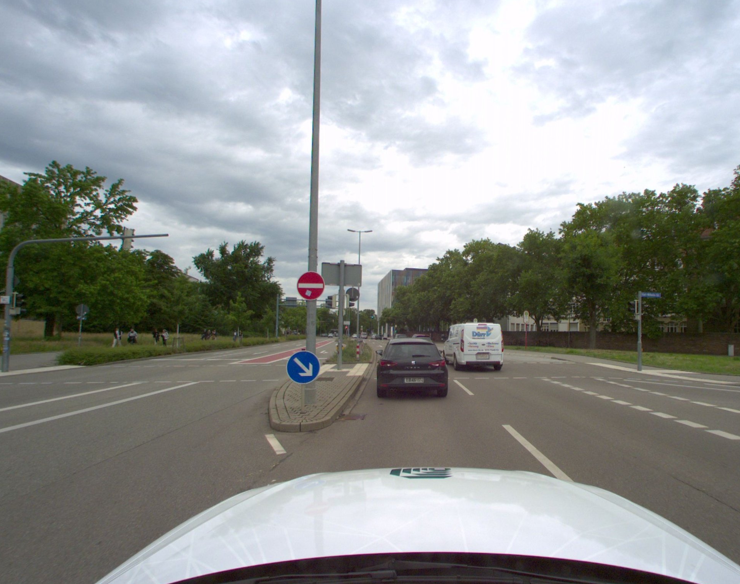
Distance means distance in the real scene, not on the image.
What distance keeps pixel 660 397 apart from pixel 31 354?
105ft

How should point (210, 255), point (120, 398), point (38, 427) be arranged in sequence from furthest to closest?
point (210, 255), point (120, 398), point (38, 427)

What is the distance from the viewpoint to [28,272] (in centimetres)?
3059

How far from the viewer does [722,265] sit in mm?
30505

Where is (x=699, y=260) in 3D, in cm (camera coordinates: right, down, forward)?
(3993, -388, 4068)

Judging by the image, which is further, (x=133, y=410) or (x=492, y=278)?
(x=492, y=278)

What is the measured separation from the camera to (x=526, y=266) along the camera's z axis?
54888 mm

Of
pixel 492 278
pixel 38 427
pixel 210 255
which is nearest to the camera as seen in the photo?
pixel 38 427

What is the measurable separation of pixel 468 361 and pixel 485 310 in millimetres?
47474

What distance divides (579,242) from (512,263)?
25.1 meters

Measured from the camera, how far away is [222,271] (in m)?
73.6

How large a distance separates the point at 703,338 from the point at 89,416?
49377 mm

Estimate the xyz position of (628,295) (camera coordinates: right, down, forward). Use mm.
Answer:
(31185, 311, 41259)

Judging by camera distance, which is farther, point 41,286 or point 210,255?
point 210,255

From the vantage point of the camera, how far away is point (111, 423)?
7.24 m

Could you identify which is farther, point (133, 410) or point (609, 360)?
point (609, 360)

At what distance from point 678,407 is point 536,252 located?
49.2 meters

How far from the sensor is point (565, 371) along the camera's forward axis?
1383 cm

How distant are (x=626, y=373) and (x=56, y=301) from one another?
3970 centimetres

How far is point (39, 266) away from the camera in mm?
32349

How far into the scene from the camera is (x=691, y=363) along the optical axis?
17564mm

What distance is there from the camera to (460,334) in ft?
47.6

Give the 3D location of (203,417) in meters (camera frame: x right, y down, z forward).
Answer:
(-3.19, 2.46, 7.53)
